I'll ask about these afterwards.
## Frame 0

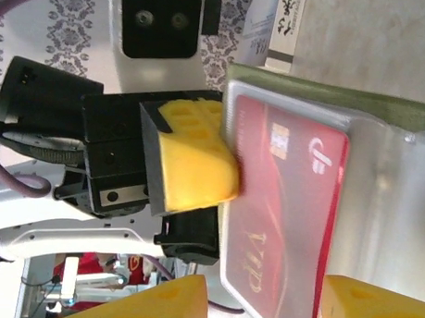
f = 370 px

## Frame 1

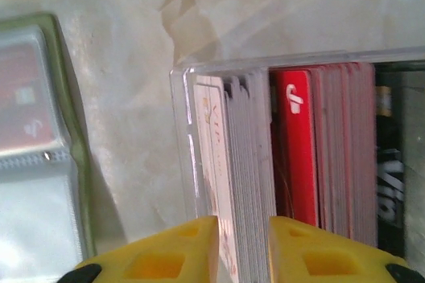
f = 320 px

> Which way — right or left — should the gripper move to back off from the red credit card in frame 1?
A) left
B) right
B
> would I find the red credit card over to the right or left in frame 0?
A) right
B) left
A
